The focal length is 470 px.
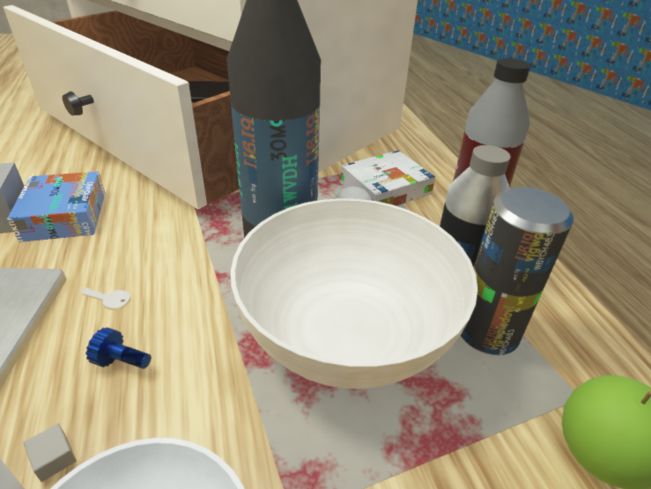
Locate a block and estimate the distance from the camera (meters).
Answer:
[49,452], 0.303 meters

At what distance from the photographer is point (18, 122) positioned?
27.40 inches

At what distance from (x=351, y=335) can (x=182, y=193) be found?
250 millimetres

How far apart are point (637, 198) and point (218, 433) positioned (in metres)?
2.091

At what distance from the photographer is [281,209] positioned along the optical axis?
0.432m

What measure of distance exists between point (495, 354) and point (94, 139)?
1.772 feet

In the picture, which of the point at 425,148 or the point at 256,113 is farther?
the point at 425,148

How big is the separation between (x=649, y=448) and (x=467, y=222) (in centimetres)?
20.0

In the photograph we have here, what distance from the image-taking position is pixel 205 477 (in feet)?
0.926

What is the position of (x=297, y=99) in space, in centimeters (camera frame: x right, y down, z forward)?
(-2.2, -11.4, 37.2)

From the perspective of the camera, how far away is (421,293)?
410 millimetres

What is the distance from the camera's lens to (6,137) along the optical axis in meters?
0.657

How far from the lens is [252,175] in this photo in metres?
0.416

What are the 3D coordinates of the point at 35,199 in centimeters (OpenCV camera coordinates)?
(-29.8, -4.6, 49.1)

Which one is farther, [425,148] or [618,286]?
[618,286]

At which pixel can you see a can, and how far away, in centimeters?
(514,266), 32.7 centimeters

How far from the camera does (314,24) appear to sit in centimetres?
48.8

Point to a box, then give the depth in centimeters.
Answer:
[388,178], 55.3 centimeters

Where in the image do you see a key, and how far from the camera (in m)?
(110, 299), 0.423 m

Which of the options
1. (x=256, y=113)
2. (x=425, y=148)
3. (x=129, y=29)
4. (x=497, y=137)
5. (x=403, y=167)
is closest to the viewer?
(x=256, y=113)

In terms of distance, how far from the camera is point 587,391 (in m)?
0.305
